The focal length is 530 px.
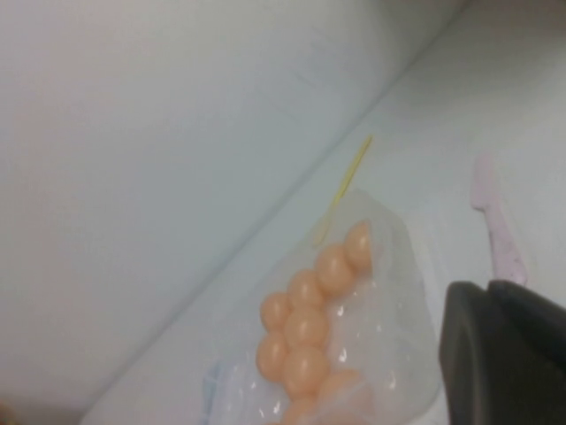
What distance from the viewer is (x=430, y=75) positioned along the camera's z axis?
26.33 inches

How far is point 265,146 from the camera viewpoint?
29.19 inches

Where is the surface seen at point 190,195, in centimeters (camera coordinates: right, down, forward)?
(-12.1, -3.3, 75.6)

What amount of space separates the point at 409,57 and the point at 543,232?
409 millimetres

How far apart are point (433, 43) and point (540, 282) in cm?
45.3

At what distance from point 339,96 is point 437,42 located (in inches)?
5.60

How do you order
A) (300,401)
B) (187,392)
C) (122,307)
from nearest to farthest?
(300,401), (187,392), (122,307)

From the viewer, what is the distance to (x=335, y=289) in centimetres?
51.4

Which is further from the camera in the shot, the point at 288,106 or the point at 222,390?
the point at 288,106

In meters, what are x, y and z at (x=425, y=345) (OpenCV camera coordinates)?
(0.112, 0.095, 0.403)

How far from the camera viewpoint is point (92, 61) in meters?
0.65

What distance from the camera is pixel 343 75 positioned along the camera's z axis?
0.72 m

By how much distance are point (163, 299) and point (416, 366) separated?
1.719 feet

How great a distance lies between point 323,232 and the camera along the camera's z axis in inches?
22.15

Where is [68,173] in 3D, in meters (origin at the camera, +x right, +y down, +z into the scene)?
(-0.274, -0.060, 0.710)

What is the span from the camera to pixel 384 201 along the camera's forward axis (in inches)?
23.28

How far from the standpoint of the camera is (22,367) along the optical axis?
861mm

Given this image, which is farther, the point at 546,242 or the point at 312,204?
the point at 312,204

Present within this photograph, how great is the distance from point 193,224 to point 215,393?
252 millimetres

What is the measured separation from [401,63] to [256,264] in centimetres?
33.5

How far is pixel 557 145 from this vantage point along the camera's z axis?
40.2cm

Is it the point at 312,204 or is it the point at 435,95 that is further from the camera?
the point at 312,204

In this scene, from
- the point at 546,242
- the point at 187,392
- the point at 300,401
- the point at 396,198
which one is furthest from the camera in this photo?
the point at 187,392
